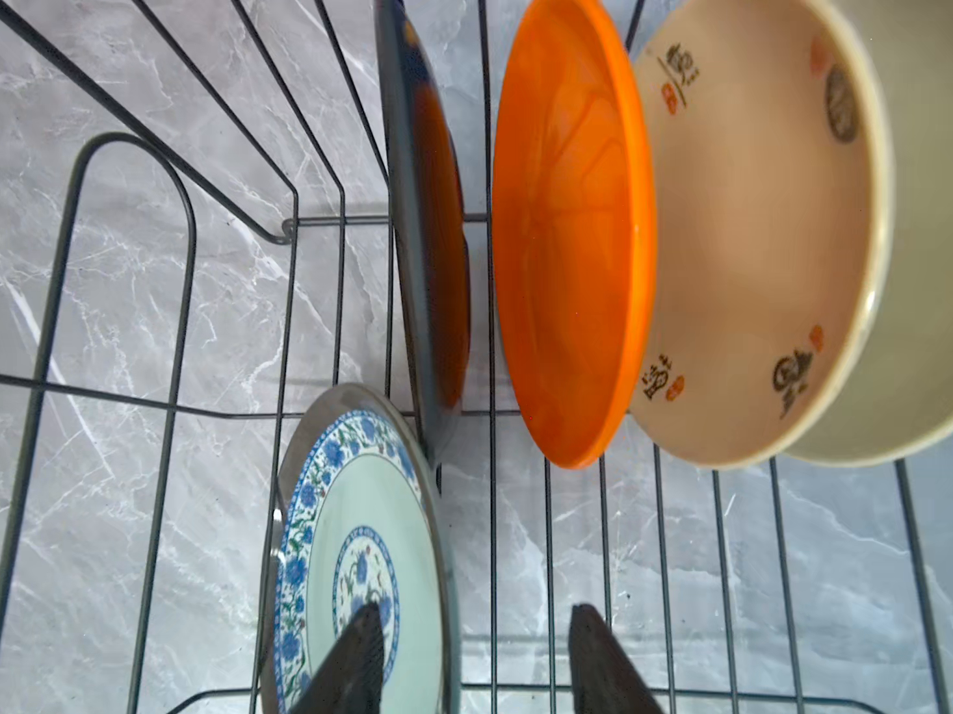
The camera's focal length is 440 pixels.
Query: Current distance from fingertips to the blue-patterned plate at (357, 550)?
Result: 9.6 cm.
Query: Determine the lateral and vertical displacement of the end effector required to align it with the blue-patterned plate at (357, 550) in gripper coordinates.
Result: Left: 4.9 cm, down: 4.9 cm.
